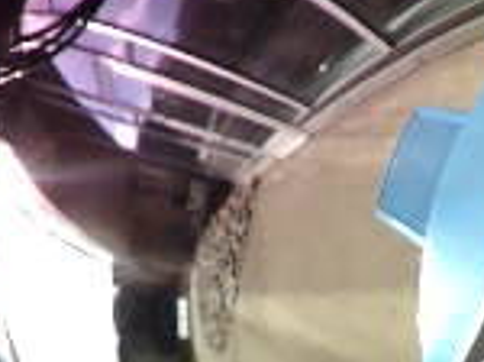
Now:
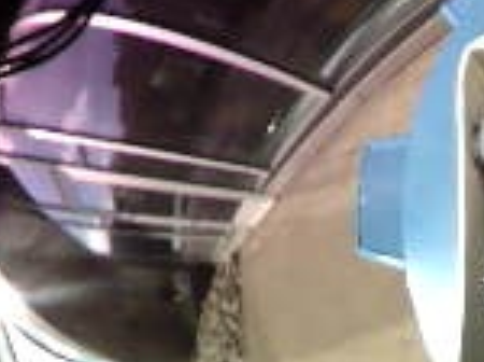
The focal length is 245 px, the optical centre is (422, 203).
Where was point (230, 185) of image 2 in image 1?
[268, 113]
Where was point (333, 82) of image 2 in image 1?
[397, 38]
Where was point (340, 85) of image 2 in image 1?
[402, 43]
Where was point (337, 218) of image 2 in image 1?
[364, 172]
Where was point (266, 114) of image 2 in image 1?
[321, 53]
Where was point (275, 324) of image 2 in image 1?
[276, 256]
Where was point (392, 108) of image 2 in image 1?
[449, 80]
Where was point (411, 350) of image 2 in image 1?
[400, 321]
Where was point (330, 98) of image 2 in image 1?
[389, 53]
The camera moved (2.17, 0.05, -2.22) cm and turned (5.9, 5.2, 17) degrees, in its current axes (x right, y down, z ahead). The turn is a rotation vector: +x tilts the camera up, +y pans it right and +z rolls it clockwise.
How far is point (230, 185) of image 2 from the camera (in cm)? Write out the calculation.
Same point in image 1: (268, 113)
Lens distortion: too large to triangulate
Estimated depth ~ 216.1 cm
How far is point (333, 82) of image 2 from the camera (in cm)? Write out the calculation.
Same point in image 1: (397, 38)
Lens distortion: too large to triangulate
Estimated depth ~ 151.9 cm
